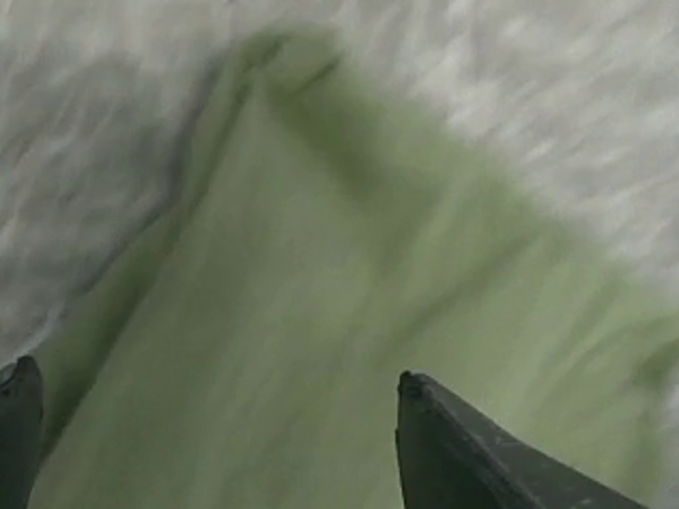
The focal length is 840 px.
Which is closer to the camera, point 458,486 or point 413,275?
point 458,486

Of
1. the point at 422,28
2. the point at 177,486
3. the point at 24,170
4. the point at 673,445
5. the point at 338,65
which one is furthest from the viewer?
the point at 673,445

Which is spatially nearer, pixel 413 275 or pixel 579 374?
pixel 413 275

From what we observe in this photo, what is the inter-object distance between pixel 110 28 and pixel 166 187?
4.9cm

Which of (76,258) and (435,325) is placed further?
(435,325)

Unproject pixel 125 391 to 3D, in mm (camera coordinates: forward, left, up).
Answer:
(238, 62, -40)

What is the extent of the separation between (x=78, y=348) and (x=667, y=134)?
0.916ft

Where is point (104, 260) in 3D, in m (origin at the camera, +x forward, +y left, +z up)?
(0.243, 0.070, -0.002)

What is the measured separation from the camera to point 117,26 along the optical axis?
9.30 inches

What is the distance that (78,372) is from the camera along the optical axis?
23.2 cm

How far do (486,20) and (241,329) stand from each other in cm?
15.0

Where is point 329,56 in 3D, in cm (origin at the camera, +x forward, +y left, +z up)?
(27.6, 0.4, 6.4)

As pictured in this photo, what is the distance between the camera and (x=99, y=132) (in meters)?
0.237

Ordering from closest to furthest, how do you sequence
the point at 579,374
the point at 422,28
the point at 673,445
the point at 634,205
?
1. the point at 422,28
2. the point at 579,374
3. the point at 634,205
4. the point at 673,445

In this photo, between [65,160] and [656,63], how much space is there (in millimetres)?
262

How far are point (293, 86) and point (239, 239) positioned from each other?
0.053 metres

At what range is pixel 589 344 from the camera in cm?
35.6

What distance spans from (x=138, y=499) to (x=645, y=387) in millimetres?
235

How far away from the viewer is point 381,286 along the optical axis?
0.281 metres

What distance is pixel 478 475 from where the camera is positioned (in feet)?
0.326

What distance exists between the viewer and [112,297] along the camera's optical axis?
23.6 centimetres

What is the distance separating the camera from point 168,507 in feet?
0.807

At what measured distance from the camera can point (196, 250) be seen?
246 mm
